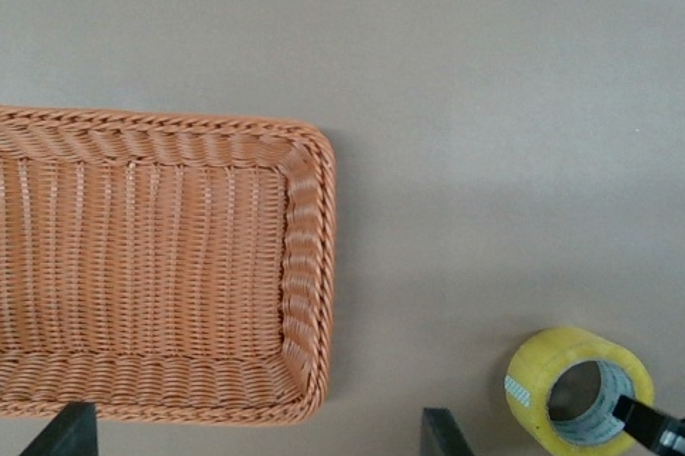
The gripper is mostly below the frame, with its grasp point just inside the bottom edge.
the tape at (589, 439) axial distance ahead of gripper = 31.1 centimeters
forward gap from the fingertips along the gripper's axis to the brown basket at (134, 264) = 32.7 centimeters
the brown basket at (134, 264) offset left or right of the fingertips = 13.3 centimeters left
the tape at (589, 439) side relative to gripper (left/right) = right
